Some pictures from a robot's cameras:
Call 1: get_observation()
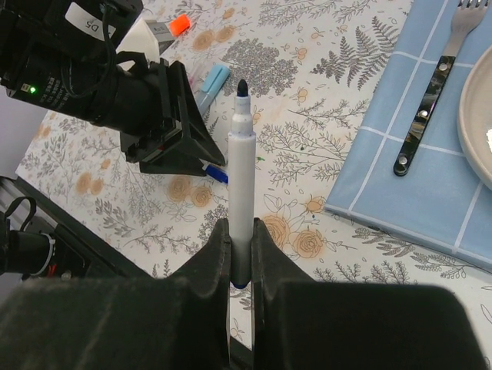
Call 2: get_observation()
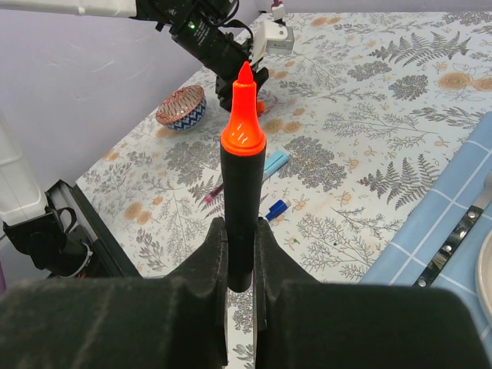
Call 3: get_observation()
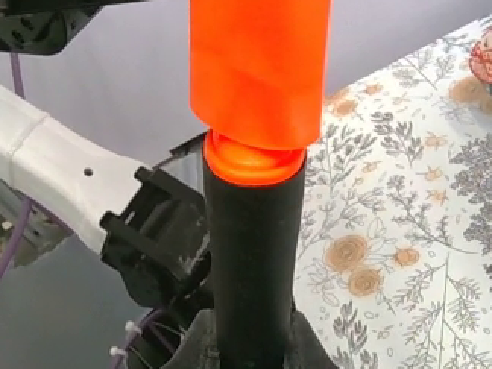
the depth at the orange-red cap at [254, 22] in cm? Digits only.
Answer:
8.2
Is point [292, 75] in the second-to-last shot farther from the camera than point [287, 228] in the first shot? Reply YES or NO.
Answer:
YES
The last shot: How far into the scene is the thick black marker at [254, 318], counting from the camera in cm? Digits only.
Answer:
11.0
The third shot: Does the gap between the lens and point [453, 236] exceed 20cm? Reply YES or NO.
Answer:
YES
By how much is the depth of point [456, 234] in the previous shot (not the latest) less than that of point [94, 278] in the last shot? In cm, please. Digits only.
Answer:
37.1
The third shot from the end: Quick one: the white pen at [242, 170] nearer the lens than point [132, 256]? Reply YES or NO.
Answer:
YES
